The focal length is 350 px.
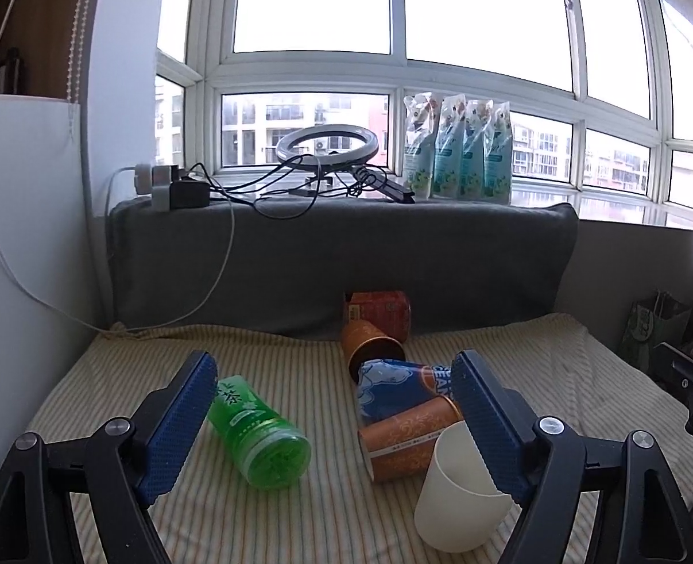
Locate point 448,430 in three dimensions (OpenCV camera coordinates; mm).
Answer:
(73, 108, 232)

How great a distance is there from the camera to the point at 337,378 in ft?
1.45

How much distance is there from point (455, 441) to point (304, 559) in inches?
5.81

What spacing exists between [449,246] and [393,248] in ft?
0.32

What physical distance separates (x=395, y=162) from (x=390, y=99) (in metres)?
0.24

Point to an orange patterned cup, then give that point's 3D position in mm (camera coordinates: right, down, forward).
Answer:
(407,444), at (52, 136, 272)

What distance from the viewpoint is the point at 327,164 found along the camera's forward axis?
2.351 ft

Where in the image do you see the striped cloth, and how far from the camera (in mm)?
(330,527), 239 mm

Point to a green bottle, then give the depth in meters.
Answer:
(258, 429), 0.270 meters

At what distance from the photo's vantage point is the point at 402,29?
1069 millimetres

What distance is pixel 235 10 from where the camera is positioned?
0.96m

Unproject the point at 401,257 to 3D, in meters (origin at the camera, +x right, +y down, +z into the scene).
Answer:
(0.086, -0.038, 0.549)

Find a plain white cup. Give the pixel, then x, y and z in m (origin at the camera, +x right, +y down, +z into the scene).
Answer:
(456, 501), at (0.070, 0.139, 0.185)

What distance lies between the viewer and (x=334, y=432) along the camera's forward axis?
352mm

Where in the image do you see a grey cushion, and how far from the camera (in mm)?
(341, 263), 537 mm

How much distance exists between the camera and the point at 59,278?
412 millimetres

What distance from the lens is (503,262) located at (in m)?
0.58

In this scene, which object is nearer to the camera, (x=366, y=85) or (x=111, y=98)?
(x=111, y=98)

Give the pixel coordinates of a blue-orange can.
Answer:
(399, 386)

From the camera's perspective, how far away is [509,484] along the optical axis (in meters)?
0.07

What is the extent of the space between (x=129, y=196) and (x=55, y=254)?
201 millimetres

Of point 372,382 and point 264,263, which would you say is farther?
point 264,263

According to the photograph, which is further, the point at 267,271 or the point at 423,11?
the point at 423,11
